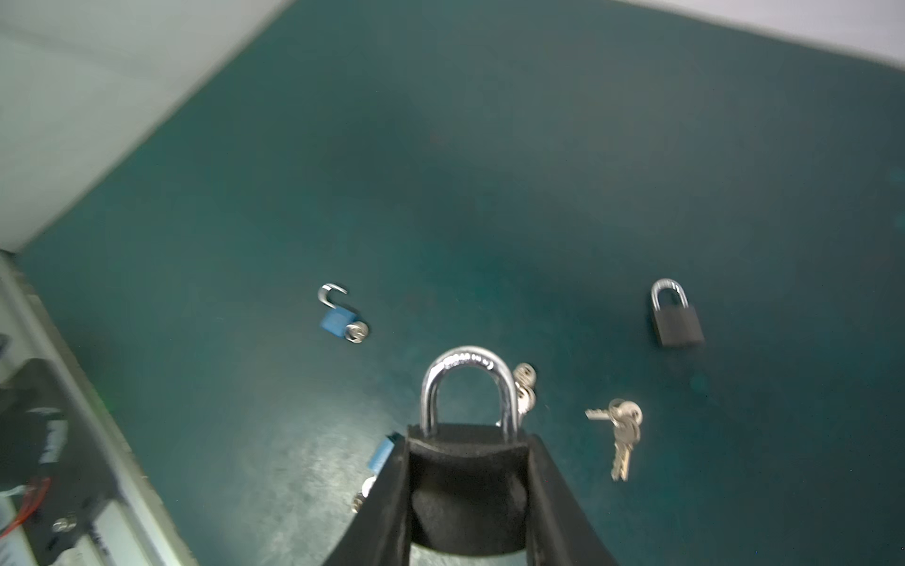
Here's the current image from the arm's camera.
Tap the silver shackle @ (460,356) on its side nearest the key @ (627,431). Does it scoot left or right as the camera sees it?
left
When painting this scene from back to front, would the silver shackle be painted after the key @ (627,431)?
yes
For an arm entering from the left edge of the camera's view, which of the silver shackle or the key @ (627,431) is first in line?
the silver shackle
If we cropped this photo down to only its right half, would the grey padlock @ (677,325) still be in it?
yes
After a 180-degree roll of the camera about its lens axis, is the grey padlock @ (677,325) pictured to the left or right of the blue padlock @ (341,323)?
left
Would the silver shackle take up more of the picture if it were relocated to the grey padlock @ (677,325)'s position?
no
